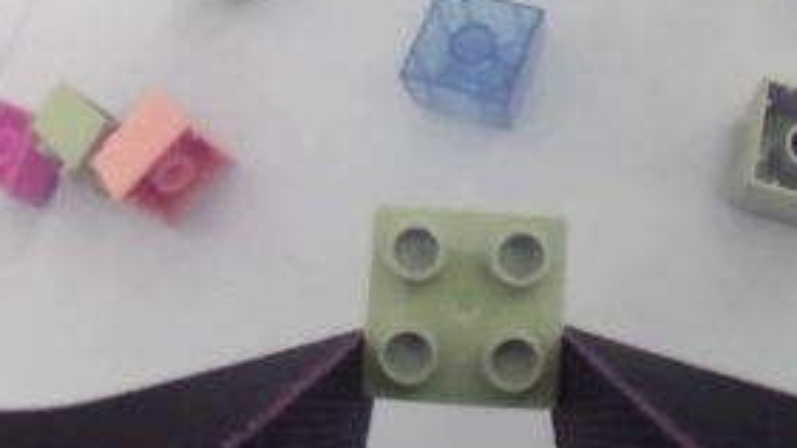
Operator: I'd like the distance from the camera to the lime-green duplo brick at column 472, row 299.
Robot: 9.7 cm
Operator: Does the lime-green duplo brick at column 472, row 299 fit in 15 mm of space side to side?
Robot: no
